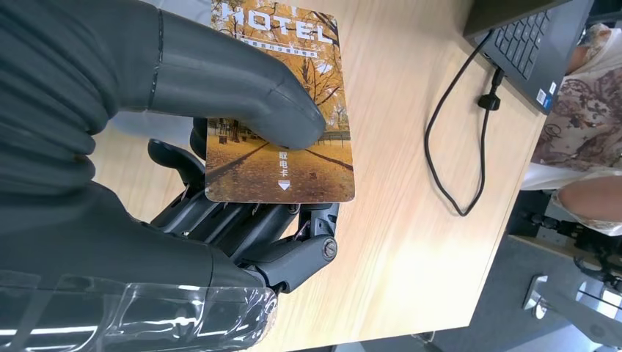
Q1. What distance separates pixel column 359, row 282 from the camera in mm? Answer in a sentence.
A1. The depth is 330 millimeters.

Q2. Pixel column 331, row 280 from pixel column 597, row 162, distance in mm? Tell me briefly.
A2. approx 656 millimeters

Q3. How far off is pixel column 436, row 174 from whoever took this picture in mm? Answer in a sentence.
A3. That's 360 millimeters.

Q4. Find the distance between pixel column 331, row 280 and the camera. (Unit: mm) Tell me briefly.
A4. Close to 305 millimeters.

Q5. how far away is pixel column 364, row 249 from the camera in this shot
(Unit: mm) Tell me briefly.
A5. About 322 millimeters.

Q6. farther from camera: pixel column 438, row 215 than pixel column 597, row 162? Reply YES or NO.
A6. NO

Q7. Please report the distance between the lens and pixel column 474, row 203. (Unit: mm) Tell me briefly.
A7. 418 millimeters.

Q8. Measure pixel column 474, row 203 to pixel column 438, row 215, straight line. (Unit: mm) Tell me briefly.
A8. roughly 75 millimeters

